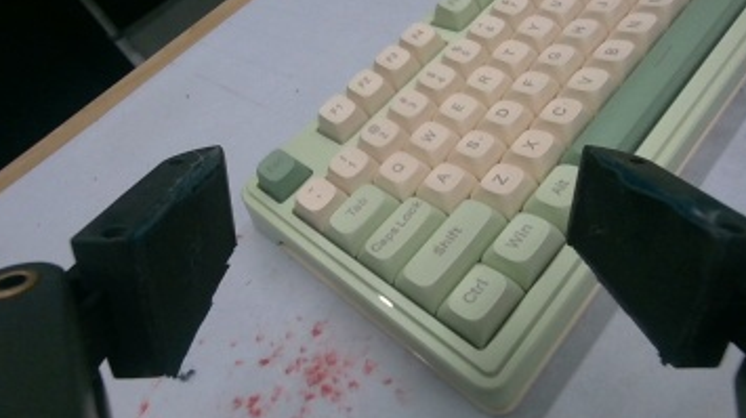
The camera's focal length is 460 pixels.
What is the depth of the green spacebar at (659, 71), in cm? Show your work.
True span ≈ 1.6 cm
Edge pixels: (645, 59), (679, 87)
Apparent span = √((679 − 645)² + (87 − 59)²) = 44 px
Depth = focal length × true span ÷ apparent span = 460 × 1.6 ÷ 44 = 16.7 cm
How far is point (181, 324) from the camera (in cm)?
8.1
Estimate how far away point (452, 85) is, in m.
0.198
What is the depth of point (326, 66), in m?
0.307
